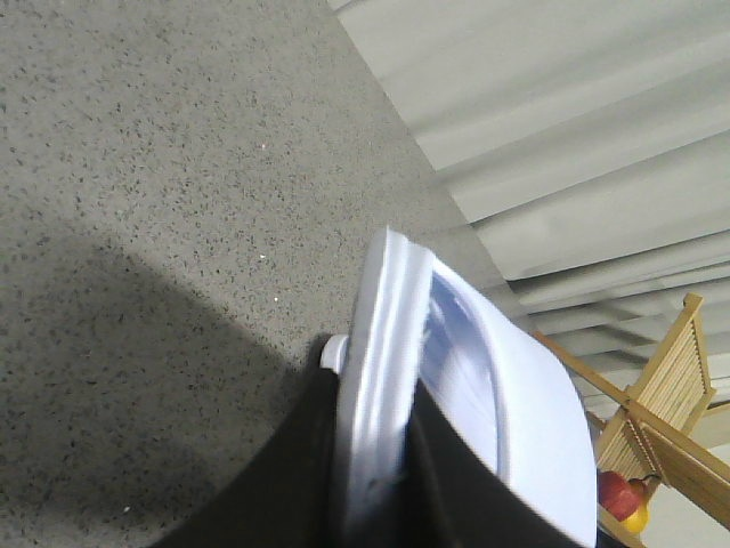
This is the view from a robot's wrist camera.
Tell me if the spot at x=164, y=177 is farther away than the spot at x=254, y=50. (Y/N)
N

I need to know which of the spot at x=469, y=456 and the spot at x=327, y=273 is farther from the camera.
The spot at x=327, y=273

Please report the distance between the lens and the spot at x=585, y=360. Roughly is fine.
About 120 centimeters

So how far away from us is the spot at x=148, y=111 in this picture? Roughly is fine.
About 29 centimeters

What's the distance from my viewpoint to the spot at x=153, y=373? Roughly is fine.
About 25 centimeters

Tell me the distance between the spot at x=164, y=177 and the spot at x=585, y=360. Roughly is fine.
About 110 centimeters

